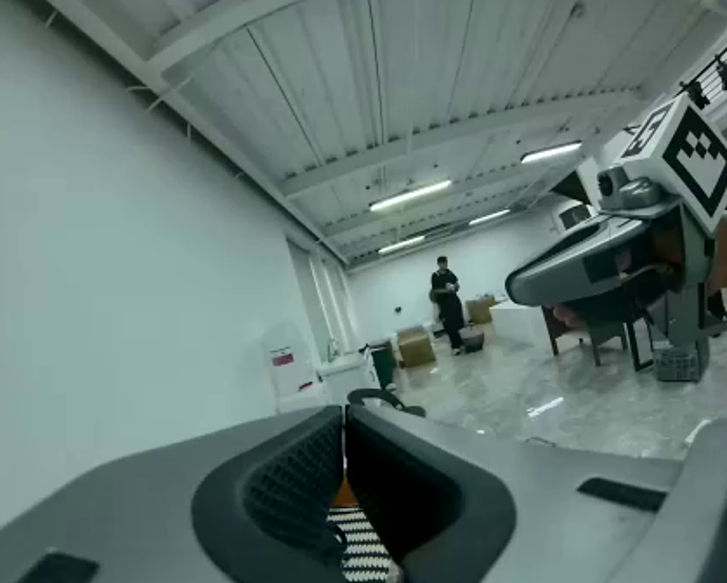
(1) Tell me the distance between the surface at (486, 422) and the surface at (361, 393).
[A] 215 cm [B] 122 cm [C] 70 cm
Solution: [B] 122 cm
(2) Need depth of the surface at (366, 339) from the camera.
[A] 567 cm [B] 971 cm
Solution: [A] 567 cm
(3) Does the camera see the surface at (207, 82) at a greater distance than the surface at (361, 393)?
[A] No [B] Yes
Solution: [A] No
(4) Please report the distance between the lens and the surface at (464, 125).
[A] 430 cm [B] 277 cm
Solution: [B] 277 cm
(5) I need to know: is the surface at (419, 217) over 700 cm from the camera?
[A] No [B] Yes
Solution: [A] No
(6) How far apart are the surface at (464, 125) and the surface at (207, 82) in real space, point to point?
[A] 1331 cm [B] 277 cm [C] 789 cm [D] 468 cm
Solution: [B] 277 cm
